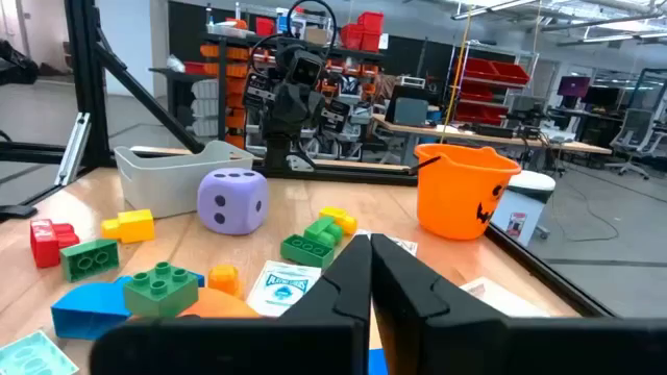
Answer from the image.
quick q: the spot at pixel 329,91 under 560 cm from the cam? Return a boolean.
True
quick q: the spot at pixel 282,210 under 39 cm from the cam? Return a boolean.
False
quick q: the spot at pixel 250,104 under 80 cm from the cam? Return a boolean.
True
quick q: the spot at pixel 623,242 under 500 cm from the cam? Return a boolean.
True
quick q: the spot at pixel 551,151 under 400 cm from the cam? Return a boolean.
True
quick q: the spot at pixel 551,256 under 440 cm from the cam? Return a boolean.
True
